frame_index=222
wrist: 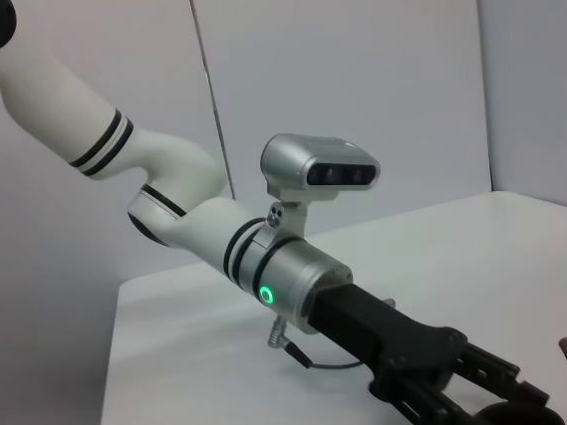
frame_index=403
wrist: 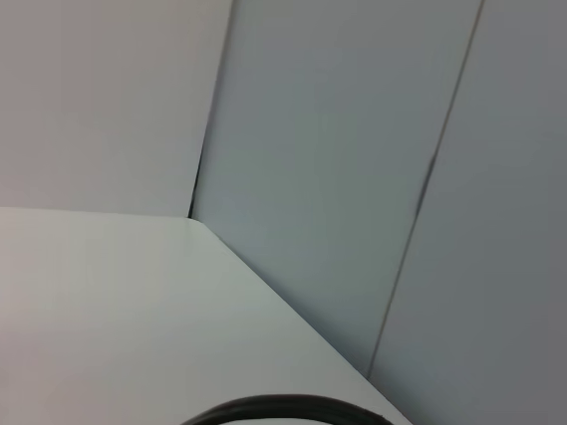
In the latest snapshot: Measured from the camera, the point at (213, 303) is 63 cm away.
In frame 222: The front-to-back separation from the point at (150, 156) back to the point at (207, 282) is 25 cm.
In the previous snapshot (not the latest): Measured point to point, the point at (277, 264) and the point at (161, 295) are 34 cm apart.
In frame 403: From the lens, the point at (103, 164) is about 77 cm away.
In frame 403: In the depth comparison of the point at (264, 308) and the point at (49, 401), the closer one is the point at (49, 401).
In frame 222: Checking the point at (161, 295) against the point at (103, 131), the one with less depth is the point at (103, 131).
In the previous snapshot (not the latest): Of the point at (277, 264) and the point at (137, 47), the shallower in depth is the point at (277, 264).
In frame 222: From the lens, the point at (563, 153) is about 80 cm away.
